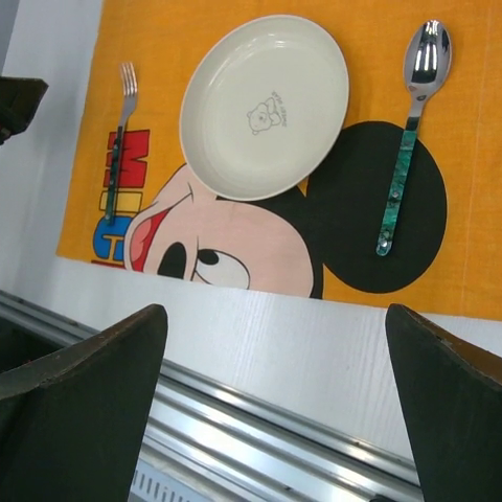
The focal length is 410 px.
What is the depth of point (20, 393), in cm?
7.0
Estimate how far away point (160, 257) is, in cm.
48.7
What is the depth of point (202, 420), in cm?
43.8
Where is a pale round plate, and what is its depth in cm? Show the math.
Location: (266, 99)
Endpoints: (196, 175), (332, 39)
Apparent size = sqrt((332 - 196)**2 + (175 - 39)**2) = 192 px
Real size ~ 19.7 cm
Depth = focal length * real size / apparent size = 410 * 19.7 / 192 = 42.1 cm
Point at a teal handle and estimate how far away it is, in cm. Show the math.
Location: (384, 245)
Endpoints: (381, 256), (411, 129)
Apparent size = sqrt((411 - 381)**2 + (256 - 129)**2) = 130 px
Real size ~ 11.8 cm
Depth = focal length * real size / apparent size = 410 * 11.8 / 130 = 37.2 cm
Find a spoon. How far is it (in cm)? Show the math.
Location: (428, 52)
Endpoints: (379, 254), (437, 21)
Apparent size = sqrt((437 - 379)**2 + (254 - 21)**2) = 240 px
Real size ~ 20.9 cm
Depth = focal length * real size / apparent size = 410 * 20.9 / 240 = 35.7 cm
